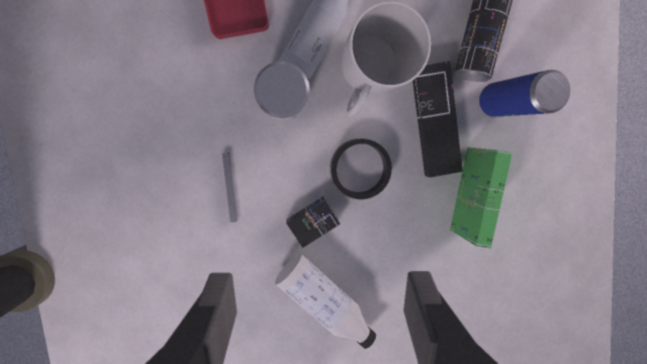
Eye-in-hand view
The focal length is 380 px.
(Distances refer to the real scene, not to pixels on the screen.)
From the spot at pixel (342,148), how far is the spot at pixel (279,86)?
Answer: 153 mm
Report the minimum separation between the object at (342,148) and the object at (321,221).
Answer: 26 mm
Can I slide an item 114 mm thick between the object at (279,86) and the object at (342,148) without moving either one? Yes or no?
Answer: No
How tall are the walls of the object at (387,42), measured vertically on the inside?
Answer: 123 mm
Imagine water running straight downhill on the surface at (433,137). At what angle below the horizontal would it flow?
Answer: 0°
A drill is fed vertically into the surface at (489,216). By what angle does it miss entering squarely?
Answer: 0°
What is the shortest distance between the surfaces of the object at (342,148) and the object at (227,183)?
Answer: 149 mm
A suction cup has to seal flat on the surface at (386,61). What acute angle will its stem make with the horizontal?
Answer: 90°
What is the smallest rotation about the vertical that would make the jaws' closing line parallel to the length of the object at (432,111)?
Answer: 81°
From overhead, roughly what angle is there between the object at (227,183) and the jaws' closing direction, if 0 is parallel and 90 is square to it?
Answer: 86°
